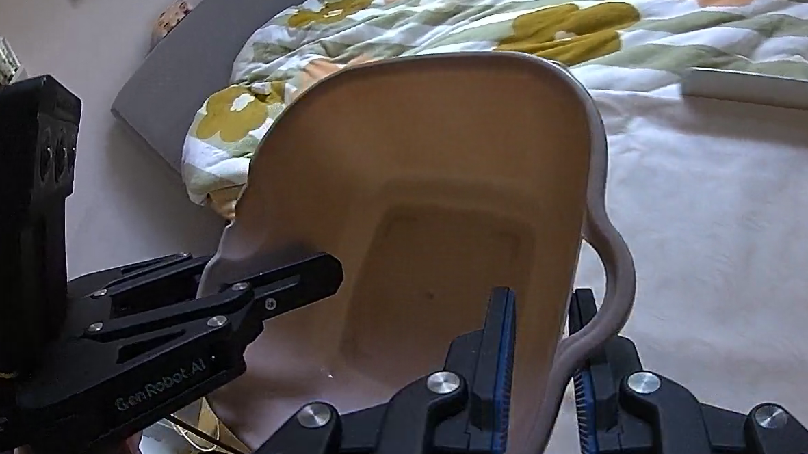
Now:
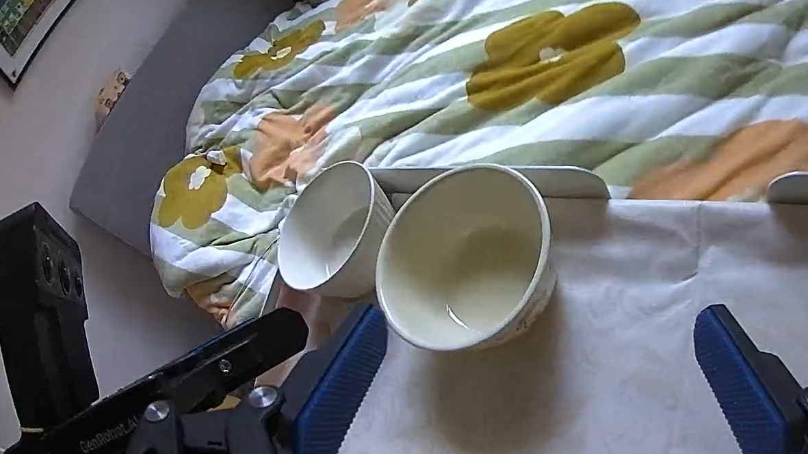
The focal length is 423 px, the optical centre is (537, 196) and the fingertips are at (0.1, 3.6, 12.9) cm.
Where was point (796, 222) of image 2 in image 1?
[703, 110]
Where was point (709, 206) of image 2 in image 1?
[641, 95]
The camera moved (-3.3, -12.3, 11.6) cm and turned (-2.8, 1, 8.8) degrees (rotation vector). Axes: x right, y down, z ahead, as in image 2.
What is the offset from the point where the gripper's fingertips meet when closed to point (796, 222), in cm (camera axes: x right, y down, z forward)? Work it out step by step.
In image 1: (703, 110)
Lens distortion: too large to triangulate
Depth by eye ≈ 20.5 cm
Right of the camera ≈ 14.5 cm
Down from the camera ≈ 1.5 cm
Offset = (right, down, depth) − fingertips = (14.5, 1.5, 20.5) − (0.1, 3.6, 12.9) = (14.4, -2.1, 7.6) cm
Is that point where the fingertips would close? no
